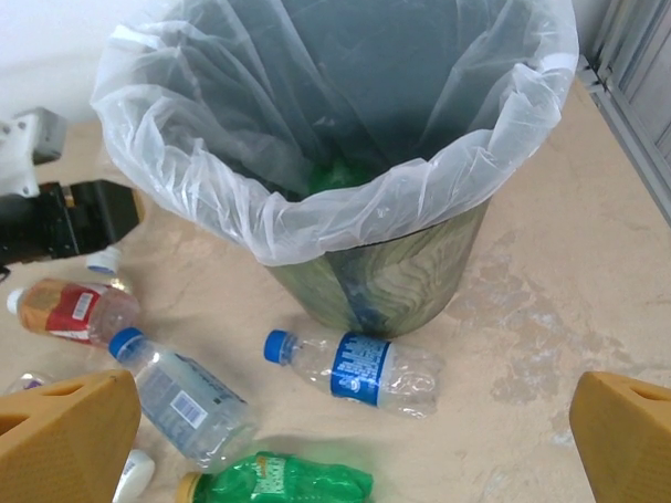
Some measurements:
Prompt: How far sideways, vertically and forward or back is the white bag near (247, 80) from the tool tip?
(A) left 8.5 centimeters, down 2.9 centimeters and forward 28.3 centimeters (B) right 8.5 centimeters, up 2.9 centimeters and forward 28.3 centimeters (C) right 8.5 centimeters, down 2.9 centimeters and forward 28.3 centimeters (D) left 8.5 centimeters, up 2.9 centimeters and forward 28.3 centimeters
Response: D

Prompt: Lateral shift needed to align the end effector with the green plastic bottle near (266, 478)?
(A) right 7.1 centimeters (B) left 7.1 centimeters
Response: B

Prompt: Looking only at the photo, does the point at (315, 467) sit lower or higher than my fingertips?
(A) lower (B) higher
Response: A

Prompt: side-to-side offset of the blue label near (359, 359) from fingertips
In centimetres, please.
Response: Right 0.4 centimeters.

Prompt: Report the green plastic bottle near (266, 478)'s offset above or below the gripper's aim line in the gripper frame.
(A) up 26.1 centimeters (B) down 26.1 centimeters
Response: B

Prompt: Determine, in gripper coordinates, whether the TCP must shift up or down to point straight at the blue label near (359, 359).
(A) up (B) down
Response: B

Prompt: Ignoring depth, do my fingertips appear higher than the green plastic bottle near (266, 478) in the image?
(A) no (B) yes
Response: B

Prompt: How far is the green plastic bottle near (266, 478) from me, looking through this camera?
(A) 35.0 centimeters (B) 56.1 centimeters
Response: A

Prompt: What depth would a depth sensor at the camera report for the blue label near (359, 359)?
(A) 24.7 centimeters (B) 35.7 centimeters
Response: B

